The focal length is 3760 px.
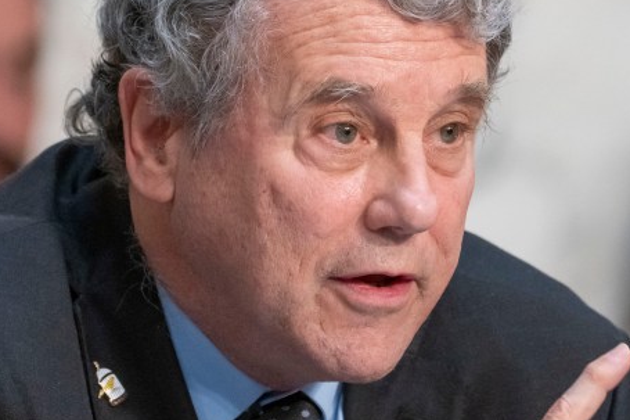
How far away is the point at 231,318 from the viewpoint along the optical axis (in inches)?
161

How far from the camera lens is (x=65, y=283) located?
410 cm

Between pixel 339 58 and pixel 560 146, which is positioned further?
pixel 560 146

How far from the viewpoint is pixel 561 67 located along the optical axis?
781 centimetres

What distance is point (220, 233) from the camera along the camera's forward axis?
3996 millimetres

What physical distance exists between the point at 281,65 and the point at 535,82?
393 cm

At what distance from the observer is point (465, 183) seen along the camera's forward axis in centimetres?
401

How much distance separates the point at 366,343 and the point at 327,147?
0.69 feet

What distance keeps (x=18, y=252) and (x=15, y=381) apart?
30cm

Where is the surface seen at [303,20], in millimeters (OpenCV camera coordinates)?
(-11, -194, 3851)

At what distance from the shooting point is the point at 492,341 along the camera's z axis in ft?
14.4

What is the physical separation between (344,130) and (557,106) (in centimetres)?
397

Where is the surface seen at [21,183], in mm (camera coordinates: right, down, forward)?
(-344, -31, 4408)

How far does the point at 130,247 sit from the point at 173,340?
0.15 metres

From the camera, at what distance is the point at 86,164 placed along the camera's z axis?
15.1ft

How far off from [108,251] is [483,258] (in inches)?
22.1

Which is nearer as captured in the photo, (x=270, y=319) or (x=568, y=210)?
(x=270, y=319)

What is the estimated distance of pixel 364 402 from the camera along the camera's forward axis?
14.0 ft

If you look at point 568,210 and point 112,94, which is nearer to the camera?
point 112,94

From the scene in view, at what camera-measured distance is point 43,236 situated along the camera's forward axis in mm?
4169

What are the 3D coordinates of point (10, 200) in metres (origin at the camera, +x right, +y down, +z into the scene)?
(-0.35, -0.01, 4.33)
